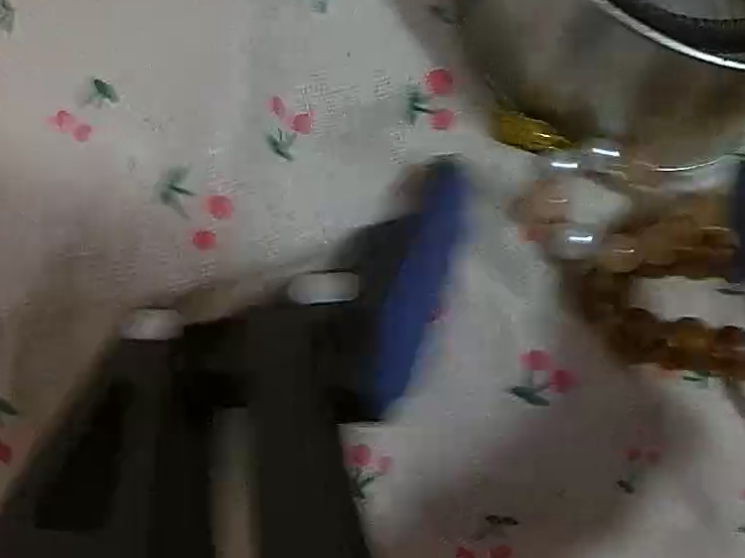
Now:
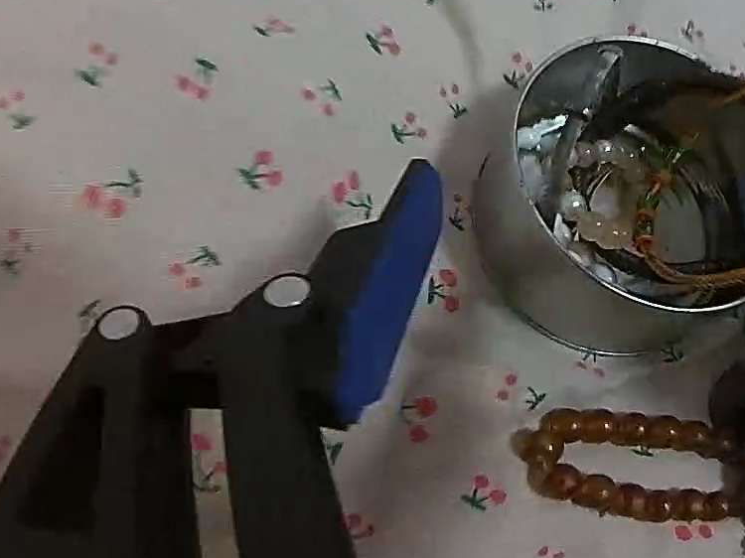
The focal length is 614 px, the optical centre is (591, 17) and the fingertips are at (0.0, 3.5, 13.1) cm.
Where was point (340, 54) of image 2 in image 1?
out of view
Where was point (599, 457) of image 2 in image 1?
[677, 297]
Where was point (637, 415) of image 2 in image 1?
[712, 234]
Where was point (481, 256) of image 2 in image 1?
[477, 51]
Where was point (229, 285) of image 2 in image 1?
[133, 126]
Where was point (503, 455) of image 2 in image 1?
[556, 315]
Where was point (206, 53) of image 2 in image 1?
out of view
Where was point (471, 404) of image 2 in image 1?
[502, 252]
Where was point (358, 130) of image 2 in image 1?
out of view
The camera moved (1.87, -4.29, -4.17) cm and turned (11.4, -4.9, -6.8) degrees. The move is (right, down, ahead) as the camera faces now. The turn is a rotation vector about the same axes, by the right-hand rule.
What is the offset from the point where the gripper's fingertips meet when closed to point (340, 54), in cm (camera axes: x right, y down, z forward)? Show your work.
Same point in image 1: out of view, so can't triangulate
Depth: about 18.3 cm
Right of the camera: about -8.0 cm
Down from the camera: about 1.2 cm
From the fingertips = (right, down, depth) - fingertips = (-8.0, 1.2, 18.3) - (0.0, 3.5, 13.1) = (-8.0, -2.3, 5.2) cm
Between the fingers? no
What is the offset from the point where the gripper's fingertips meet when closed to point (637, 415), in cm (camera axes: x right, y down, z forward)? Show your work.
Same point in image 1: (712, 234)
Lens distortion: significant, but it mostly cancels in the depth
With the camera's turn undone = (712, 234) rotated by (-11.4, 4.9, 6.8) degrees = (745, 409)
Parallax in x = 745 - 637 = 108 px
Pixels from centre = 745 - 591 = 154 px
Depth = (focal length * move right - pixels from centre * move ahead) / parallax = (614 * 1.87 - 154 * (-4.17)) / 108 = (1148.18 - (-642.18)) / 108 = 1790.36 / 108 = 16.6 cm
Right of the camera: about 1.4 cm
Down from the camera: about 12.7 cm
From the fingertips = (right, down, depth) - fingertips = (1.4, 12.7, 16.6) - (0.0, 3.5, 13.1) = (1.4, 9.2, 3.5) cm
Between the fingers? no
